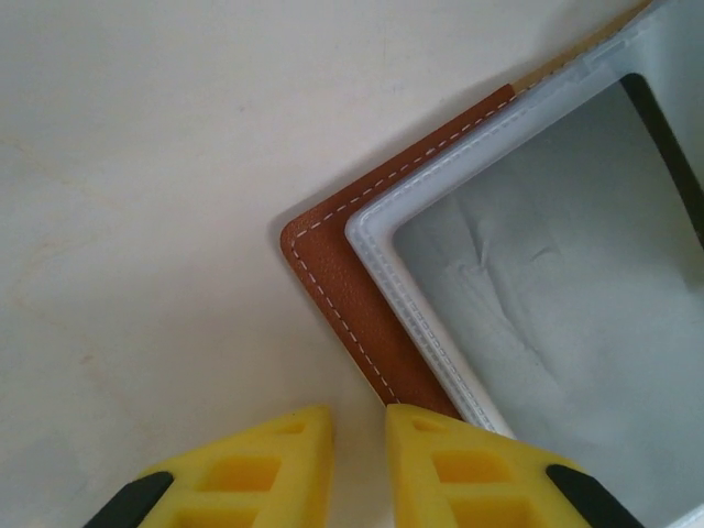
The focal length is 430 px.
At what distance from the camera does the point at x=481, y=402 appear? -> 8.9 cm
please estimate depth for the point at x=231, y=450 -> 7.0 cm
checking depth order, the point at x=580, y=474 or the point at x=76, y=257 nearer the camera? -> The point at x=580, y=474
